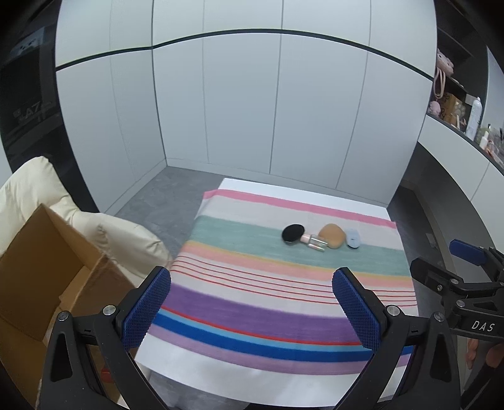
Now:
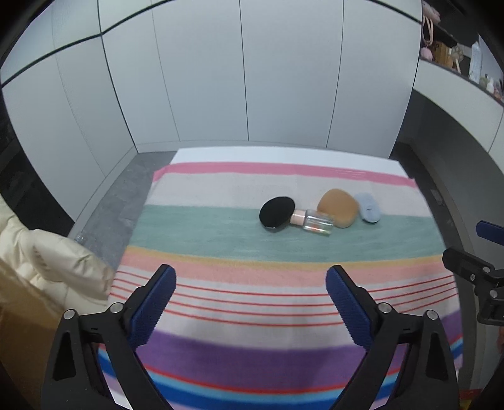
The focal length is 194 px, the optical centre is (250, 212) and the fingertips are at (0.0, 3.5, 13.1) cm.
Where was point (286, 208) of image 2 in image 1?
[299, 232]
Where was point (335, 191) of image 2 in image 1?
[332, 225]
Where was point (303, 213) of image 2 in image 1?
[308, 236]
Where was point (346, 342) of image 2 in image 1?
[336, 316]
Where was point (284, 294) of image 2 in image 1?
[296, 281]
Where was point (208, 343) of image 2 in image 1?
[246, 305]
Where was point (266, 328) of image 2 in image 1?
[283, 299]
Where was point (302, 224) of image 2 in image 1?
[307, 242]
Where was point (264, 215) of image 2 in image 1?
[285, 234]
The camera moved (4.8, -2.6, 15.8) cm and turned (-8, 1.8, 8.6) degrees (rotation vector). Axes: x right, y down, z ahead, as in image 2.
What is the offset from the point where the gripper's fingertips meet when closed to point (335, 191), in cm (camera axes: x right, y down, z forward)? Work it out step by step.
Match in image 1: (332, 225)
Lens distortion: too large to triangulate
Depth by eye ≈ 28.4 cm
Right of the camera ≈ 13.5 cm
Down from the camera ≈ -3.3 cm
From the fingertips = (right, down, depth) − fingertips = (13.5, -3.3, 28.4) − (0.0, 3.5, 13.1) = (13.5, -6.8, 15.3) cm
Is that point where the fingertips would close? no
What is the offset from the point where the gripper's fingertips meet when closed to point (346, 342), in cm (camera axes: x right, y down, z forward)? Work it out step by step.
Match in image 1: (336, 316)
Lens distortion: too large to triangulate
Depth by eye ≈ 16.2 cm
Right of the camera ≈ 10.8 cm
Down from the camera ≈ 14.6 cm
From the fingertips = (right, down, depth) − fingertips = (10.8, 14.6, 16.2) − (0.0, 3.5, 13.1) = (10.8, 11.1, 3.1) cm
Is that point where the fingertips would close? no
